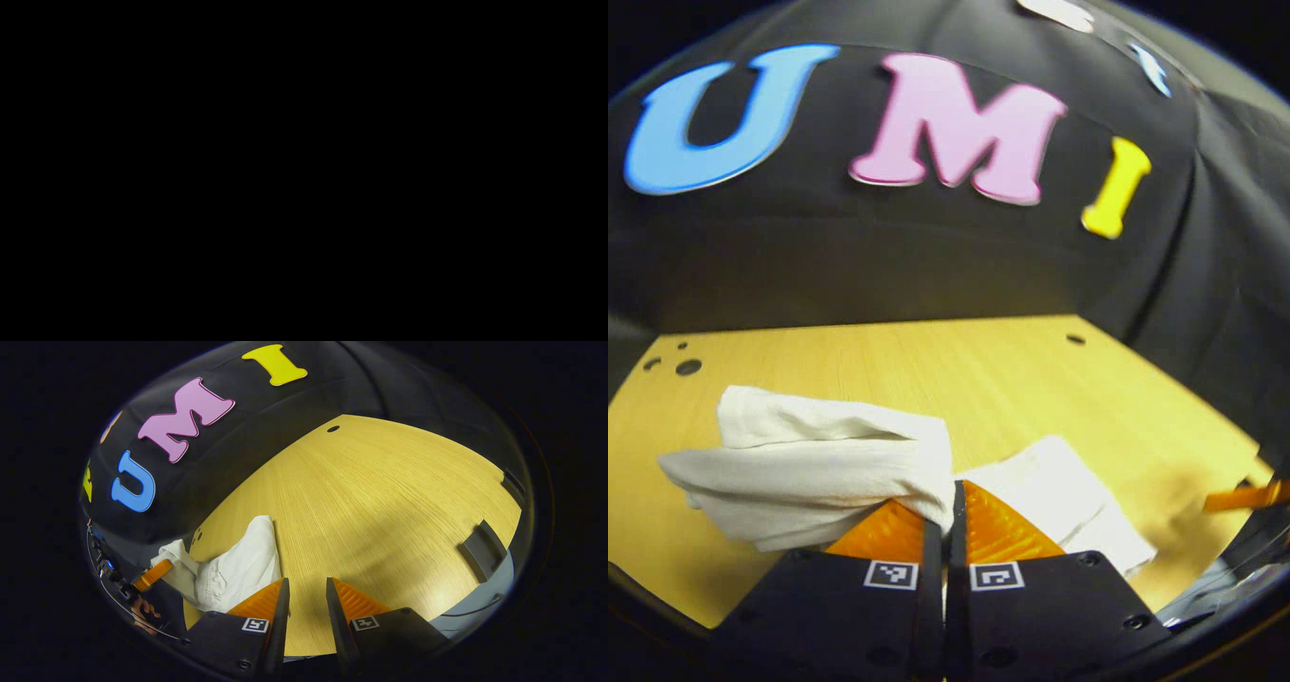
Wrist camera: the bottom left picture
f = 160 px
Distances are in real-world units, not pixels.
The vector from point (x=232, y=619) to point (x=202, y=425) has a length of 0.66 m.
A string stretched from point (x=399, y=432) to point (x=318, y=547) would measure 0.40 m.
Relative to the camera, point (x=399, y=432) is deeper than point (x=274, y=609) by 0.21 m.
In the real scene, point (x=243, y=412) and point (x=274, y=609) are separated by 0.67 m, point to point.
Between point (x=243, y=412) and point (x=315, y=491), the one more in the foreground is point (x=315, y=491).
From the look of it, point (x=202, y=425) is 0.38 m from the camera.
From the viewpoint of this photo, point (x=318, y=547) is 0.25 m away.
